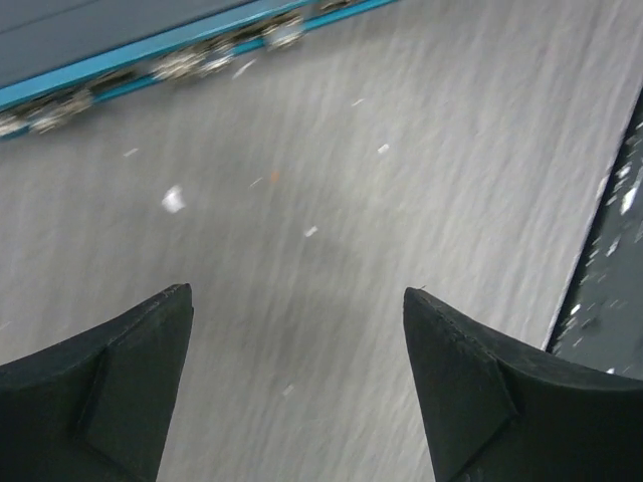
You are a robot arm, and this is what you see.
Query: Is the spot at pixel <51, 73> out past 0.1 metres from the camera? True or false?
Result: true
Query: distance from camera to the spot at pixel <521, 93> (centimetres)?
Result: 20.0
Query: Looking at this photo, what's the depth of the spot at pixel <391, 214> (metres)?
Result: 0.201
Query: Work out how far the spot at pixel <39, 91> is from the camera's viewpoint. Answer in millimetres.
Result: 139
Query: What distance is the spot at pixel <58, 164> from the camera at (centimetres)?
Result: 18.2
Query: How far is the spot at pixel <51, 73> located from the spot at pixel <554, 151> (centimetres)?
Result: 20.8
